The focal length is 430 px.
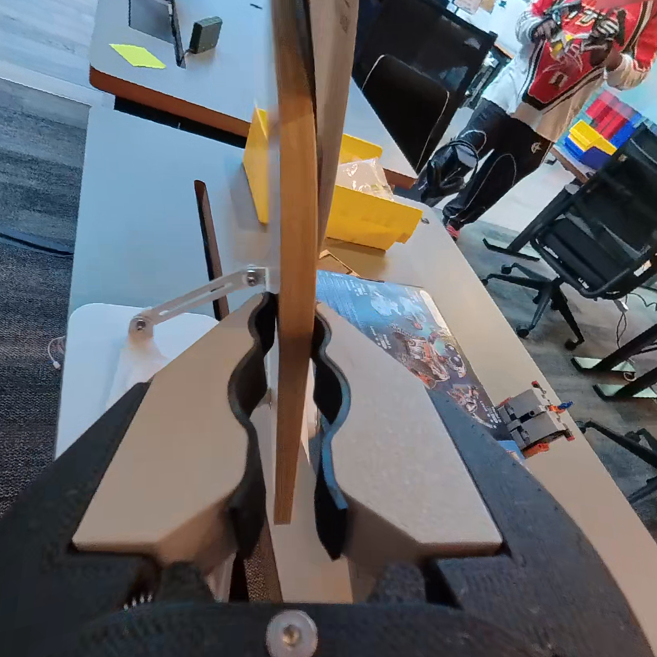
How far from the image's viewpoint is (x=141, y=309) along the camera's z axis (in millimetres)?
465

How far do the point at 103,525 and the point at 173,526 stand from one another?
1.1cm

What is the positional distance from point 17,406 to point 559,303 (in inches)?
103.99

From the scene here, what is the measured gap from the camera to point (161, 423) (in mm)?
82

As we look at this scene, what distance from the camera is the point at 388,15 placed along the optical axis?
1.705 meters

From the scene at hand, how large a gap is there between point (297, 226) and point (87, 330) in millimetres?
391

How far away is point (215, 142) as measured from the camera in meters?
0.804

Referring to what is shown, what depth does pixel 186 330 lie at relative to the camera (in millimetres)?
475

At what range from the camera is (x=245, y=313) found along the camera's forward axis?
120 mm

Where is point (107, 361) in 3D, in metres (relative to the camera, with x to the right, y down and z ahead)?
(-0.221, 0.033, 0.403)

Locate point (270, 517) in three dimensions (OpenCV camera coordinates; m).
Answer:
(-0.057, 0.175, 0.381)

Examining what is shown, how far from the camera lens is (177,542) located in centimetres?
6.1

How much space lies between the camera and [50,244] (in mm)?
1356

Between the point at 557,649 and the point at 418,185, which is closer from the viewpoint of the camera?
the point at 557,649

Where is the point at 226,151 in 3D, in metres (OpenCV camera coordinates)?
(-0.198, -0.328, 0.801)

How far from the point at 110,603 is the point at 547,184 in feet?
19.223

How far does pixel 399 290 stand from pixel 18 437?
3.105ft

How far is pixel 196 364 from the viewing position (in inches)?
3.92

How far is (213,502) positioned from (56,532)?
24 millimetres
